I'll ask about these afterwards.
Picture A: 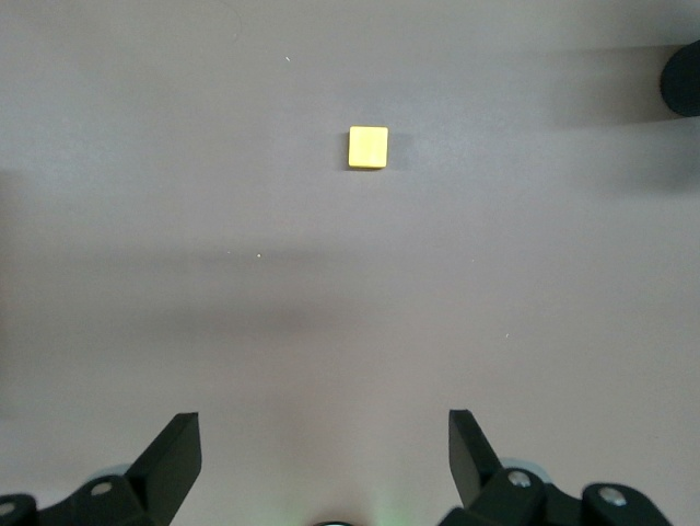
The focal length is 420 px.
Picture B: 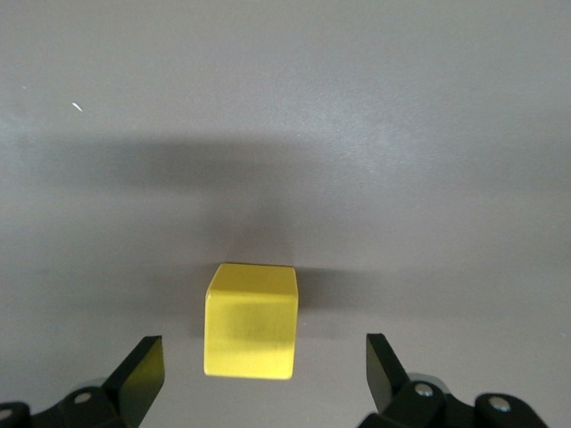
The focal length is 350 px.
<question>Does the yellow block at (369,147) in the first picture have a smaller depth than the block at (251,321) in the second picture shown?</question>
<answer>no</answer>
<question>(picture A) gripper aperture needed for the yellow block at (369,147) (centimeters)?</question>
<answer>around 5.1 cm</answer>
